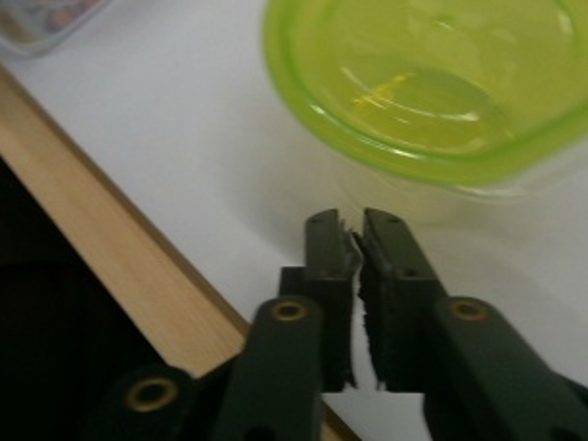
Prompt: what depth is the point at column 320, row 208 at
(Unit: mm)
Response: Looks like 172mm.

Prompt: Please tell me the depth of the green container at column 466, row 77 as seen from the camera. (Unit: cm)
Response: I'd say 18.0cm.

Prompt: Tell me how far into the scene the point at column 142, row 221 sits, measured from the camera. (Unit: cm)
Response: It's about 20.2cm away.

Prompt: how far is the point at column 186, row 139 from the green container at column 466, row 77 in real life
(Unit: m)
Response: 0.130m or so.

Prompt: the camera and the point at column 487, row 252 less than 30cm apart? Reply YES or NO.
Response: YES

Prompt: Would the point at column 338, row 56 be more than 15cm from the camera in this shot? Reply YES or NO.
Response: YES

